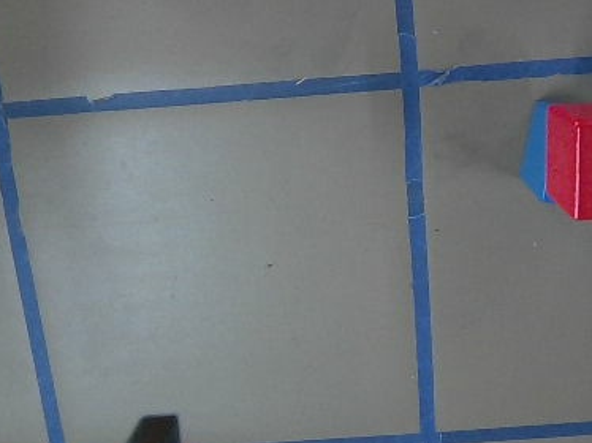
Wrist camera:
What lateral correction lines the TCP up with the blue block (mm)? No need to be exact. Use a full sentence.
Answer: The left/right displacement of the blue block relative to the tool tip is 94 mm to the right.
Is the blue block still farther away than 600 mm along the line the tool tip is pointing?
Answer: Nope
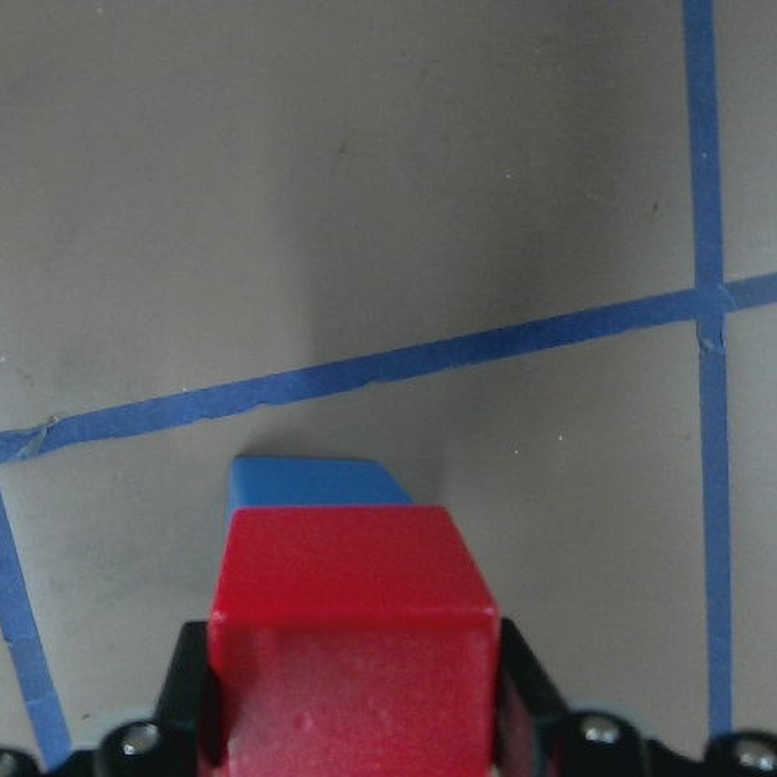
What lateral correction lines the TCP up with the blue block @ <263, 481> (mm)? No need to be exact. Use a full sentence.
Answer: The left/right displacement of the blue block @ <263, 481> relative to the tool tip is 20 mm to the left.
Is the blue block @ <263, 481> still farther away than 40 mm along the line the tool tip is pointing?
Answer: Yep
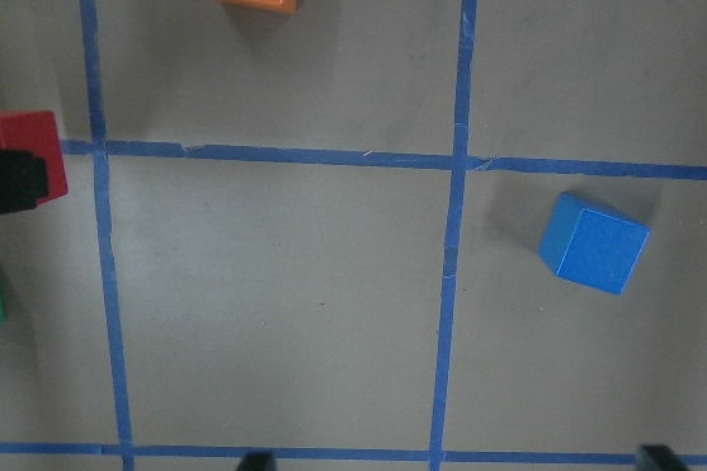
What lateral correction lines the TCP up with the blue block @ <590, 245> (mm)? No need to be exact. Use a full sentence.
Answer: The left/right displacement of the blue block @ <590, 245> relative to the tool tip is 104 mm to the right.
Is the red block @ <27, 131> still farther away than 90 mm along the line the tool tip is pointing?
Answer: Yep
